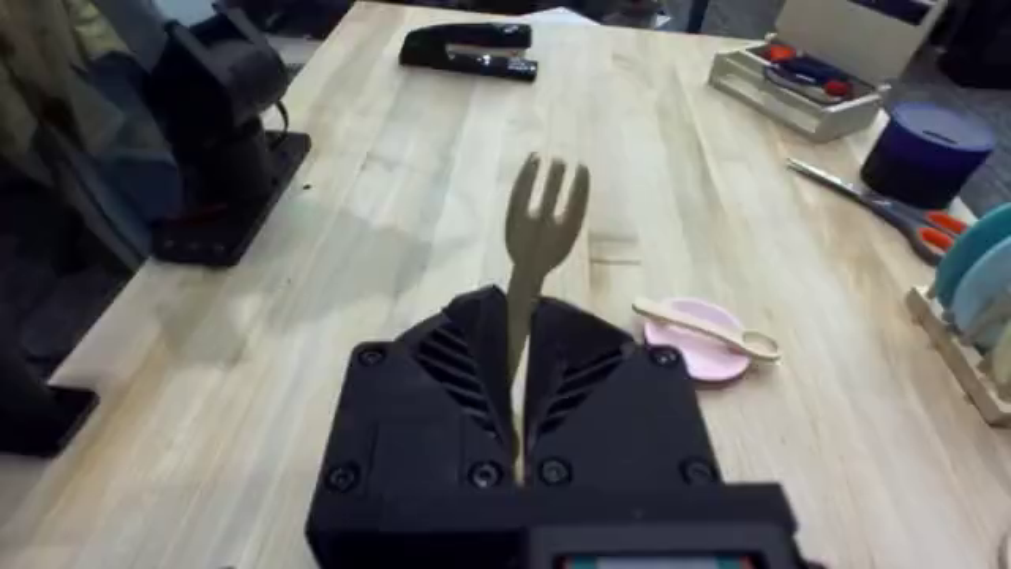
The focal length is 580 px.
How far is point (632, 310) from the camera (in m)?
0.462
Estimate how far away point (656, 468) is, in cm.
12.2
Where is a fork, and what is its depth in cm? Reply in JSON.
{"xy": [542, 231], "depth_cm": 19.6}
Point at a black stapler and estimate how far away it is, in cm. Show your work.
Position in the image: (462, 48)
Edge pixels: (407, 37), (518, 52)
Span in the image = sqrt((518 - 407)**2 + (52 - 37)**2) = 112 px
True span ~ 14.4 cm
Depth = focal length * true span / span in the image = 580 * 14.4 / 112 = 74.6 cm
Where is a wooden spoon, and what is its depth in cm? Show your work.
Position in the image: (752, 342)
Edge pixels: (634, 304), (780, 353)
Span in the image = sqrt((780 - 634)**2 + (353 - 304)**2) = 154 px
True span ~ 11.1 cm
Depth = focal length * true span / span in the image = 580 * 11.1 / 154 = 41.8 cm
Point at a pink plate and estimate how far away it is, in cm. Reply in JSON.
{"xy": [717, 364], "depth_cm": 41.6}
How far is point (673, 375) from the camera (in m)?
0.148
